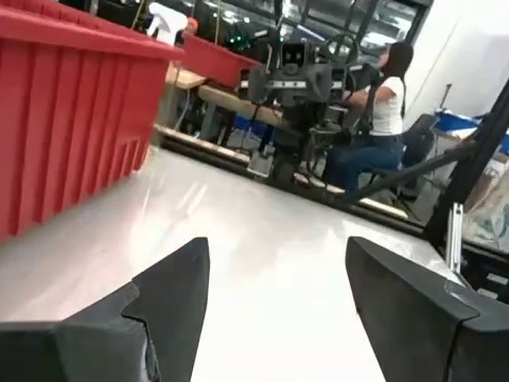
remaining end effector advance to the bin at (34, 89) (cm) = 19
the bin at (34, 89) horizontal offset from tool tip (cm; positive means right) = -18
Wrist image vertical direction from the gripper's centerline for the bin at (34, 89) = up
